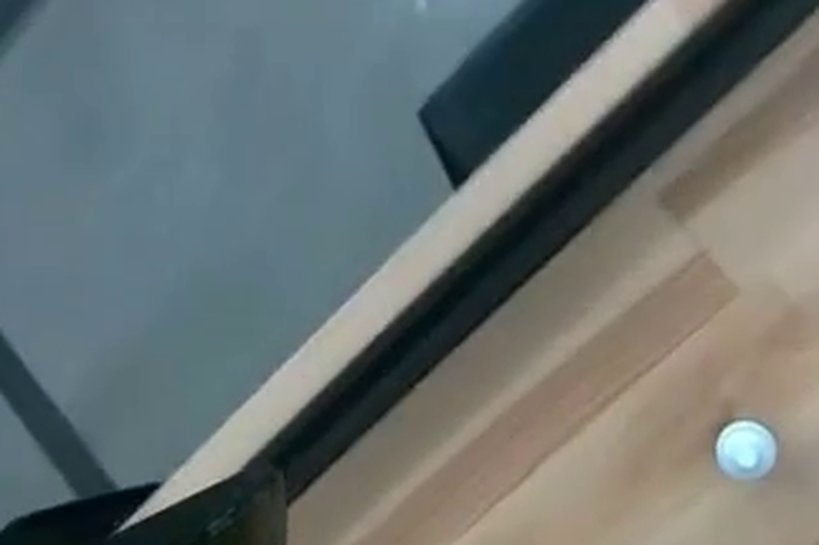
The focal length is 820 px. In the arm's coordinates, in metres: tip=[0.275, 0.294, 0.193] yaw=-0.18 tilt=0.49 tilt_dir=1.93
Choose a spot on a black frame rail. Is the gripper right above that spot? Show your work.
Black frame rail: at (569, 198)
Spot straight below the gripper: (685, 455)
Gap right in the picture ≈ -0.035 m
Gap up in the picture ≈ 0.084 m
Picture right, in the arm's axes = (cos(yaw), sin(yaw)) = (cos(-0.18), sin(-0.18)) = (0.984, -0.179)
Picture up, in the arm's axes = (-sin(yaw), cos(yaw)) = (0.179, 0.984)
Move = gap right × picture right + gap up × picture up = -0.035 × (0.984, -0.179) + 0.084 × (0.179, 0.984) = (-0.019, 0.089) m
New position = tip + move = (0.275, 0.294) + (-0.019, 0.089) = (0.256, 0.383) m
Length of the move = √((-0.019)² + 0.089²) = 0.091 m
Lined up (within 0.02 m)? 0.091 ≥ 0.02, so no
